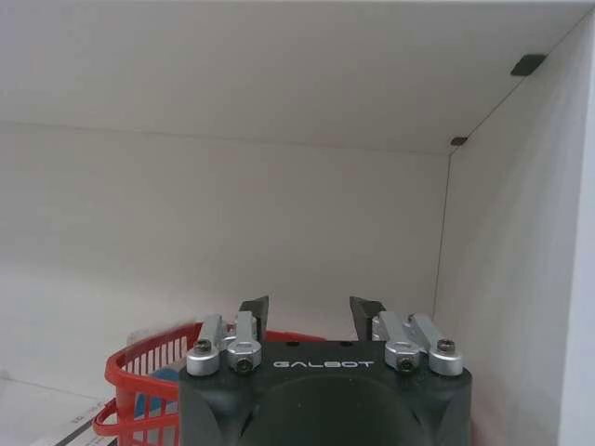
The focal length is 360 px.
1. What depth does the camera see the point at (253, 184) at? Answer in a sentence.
The distance between the lens and the point at (253, 184) is 417 mm.
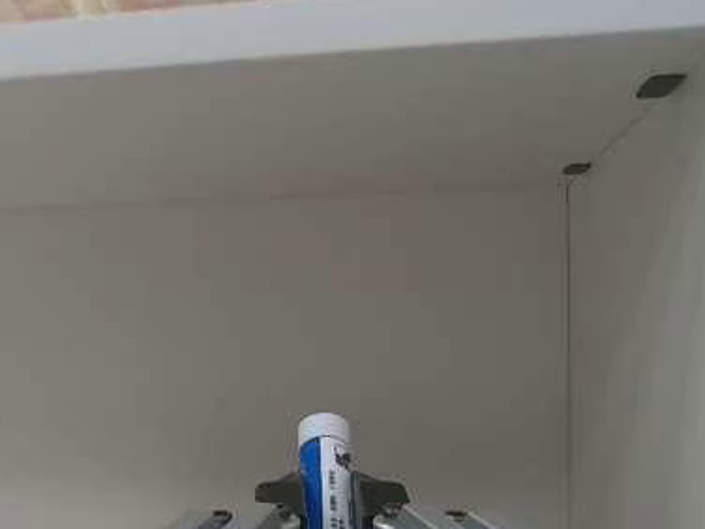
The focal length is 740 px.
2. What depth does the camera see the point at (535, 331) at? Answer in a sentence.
The distance between the lens and the point at (535, 331) is 393 mm.
